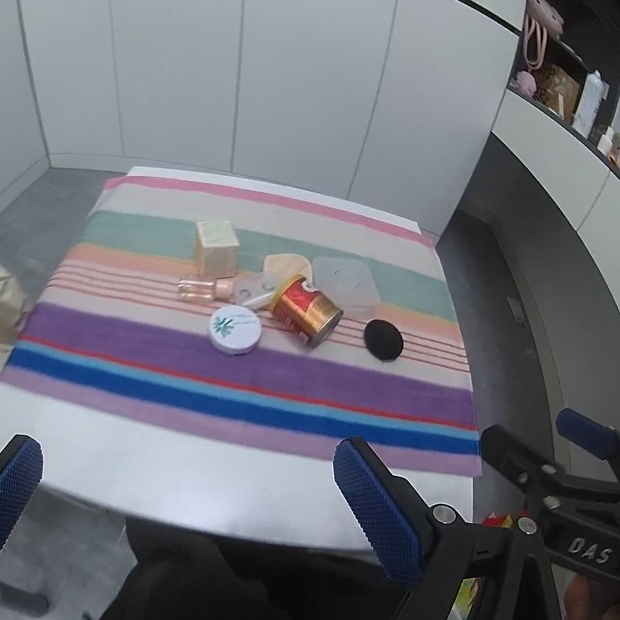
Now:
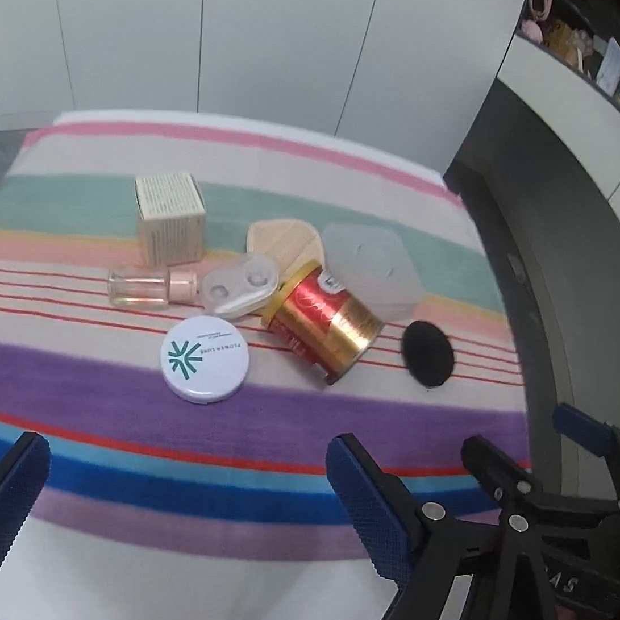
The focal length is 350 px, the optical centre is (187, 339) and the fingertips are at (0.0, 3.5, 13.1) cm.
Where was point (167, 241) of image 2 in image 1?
[214, 262]
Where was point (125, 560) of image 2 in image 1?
[177, 443]
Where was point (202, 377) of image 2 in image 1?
[232, 337]
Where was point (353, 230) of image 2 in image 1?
[335, 261]
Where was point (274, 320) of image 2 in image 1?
[276, 308]
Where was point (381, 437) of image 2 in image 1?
[345, 386]
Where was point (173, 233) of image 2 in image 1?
[218, 257]
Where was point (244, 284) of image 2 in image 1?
[259, 289]
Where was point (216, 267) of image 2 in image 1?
[243, 278]
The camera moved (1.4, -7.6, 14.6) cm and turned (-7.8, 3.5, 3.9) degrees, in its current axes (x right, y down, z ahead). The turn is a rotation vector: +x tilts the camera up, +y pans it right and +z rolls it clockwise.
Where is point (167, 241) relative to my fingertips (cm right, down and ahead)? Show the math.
In image 1: (214, 262)
Lens distortion: small
Without the rotation = (214, 262) rotated by (7.8, -3.5, -3.9) degrees = (186, 209)
Parallax in y = 209 − 241 = -32 px
Pixels from centre = 209 − 339 = -130 px
Depth = (focal length × move down − pixels from centre × move ahead) / parallax = (350 × (-7.6) − (-130) × 14.6) / (-32) = (-2660 − (-1898)) / (-32) = -762 / (-32) = 23.8 cm
Right of the camera = (x − centre x) × depth / focal length = (167 − 187) × 23.8 / 350 = -1.4 cm
Down from the camera = (y − centre y) × depth / focal length = (241 − 339) × 23.8 / 350 = -6.7 cm
Offset = (right, down, depth) − fingertips = (-1.4, -6.7, 23.8) − (0.0, 3.5, 13.1) = (-1.4, -10.2, 10.7) cm
Would the fingertips close on that exact spot? no
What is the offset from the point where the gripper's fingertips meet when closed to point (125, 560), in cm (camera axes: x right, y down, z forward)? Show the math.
In image 1: (177, 443)
Lens distortion: too large to triangulate
Depth by eye ≈ 17.5 cm
Right of the camera ≈ -3.7 cm
Down from the camera ≈ 13.1 cm
Offset = (right, down, depth) − fingertips = (-3.7, 13.1, 17.5) − (0.0, 3.5, 13.1) = (-3.7, 9.6, 4.4) cm
Would the fingertips close on that exact spot? no
